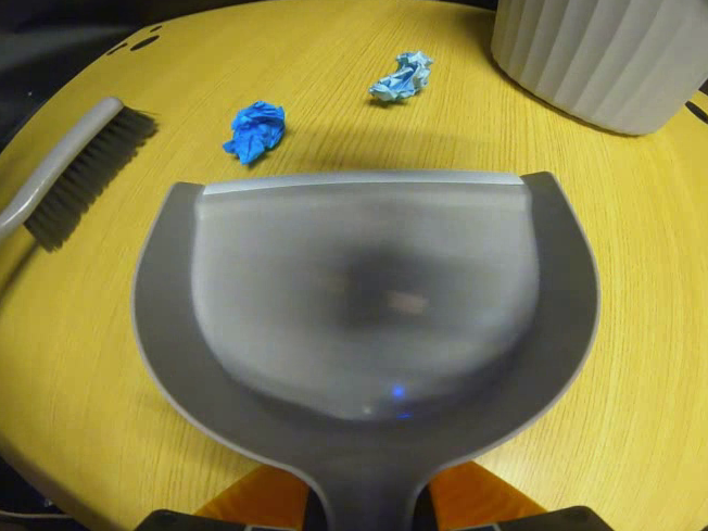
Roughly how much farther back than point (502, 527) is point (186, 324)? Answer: approximately 9.7 cm
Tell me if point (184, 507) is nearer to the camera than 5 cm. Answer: no
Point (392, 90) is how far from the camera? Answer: approximately 21.3 cm
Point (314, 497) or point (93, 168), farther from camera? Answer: point (93, 168)
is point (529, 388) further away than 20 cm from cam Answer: no
